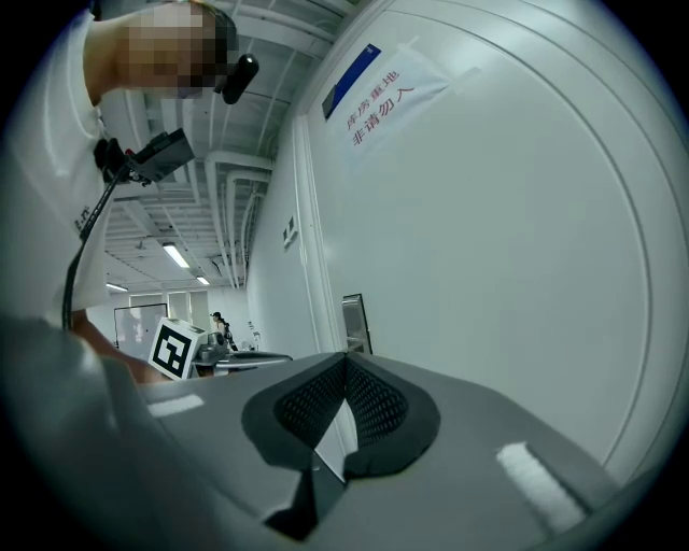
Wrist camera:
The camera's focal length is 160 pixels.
> Which of point (364, 137) and point (468, 259) is the camera farther from?
point (364, 137)
> Which is the more distant of point (319, 182) and point (460, 354)?
point (319, 182)
> Camera-to-point (336, 274) range?
16.6 inches
> What's the distance to point (353, 142) from the camera position?
13.0 inches
> What's the z-distance of point (311, 271) from the camera?
19.4 inches
> I want to know how far point (336, 274) is from point (311, 271).
4.3 inches
